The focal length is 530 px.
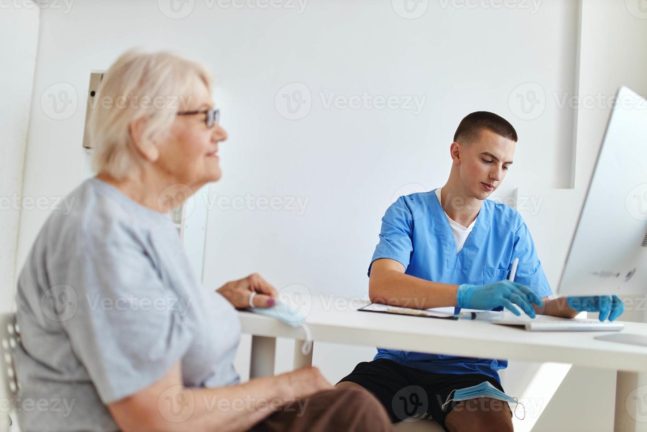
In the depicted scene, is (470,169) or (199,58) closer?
(470,169)

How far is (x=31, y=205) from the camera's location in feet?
10.0

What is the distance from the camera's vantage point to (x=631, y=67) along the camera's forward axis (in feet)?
8.18

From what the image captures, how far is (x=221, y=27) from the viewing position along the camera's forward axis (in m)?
2.96

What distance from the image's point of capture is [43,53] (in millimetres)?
3119

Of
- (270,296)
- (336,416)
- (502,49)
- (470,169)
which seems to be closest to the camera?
(336,416)

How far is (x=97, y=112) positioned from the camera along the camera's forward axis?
963mm

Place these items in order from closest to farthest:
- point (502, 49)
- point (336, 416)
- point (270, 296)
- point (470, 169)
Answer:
point (336, 416) < point (270, 296) < point (470, 169) < point (502, 49)

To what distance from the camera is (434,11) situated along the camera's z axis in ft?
8.97

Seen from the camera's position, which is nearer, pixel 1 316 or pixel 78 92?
pixel 1 316

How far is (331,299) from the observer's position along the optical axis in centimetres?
150

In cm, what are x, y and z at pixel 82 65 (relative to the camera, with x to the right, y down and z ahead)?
(-140, -87, 310)

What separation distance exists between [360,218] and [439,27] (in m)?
1.06

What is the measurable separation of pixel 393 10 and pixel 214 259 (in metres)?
1.62

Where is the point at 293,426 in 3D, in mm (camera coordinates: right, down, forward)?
(-50, 352, 896)

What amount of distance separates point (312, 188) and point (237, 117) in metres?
0.57

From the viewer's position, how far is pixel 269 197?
285 centimetres

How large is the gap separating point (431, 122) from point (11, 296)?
8.28 ft

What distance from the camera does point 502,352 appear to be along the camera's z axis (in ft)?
3.34

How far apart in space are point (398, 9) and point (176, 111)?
2114mm

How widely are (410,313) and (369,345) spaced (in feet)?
0.89

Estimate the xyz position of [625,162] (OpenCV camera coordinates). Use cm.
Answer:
(60, -11, 105)
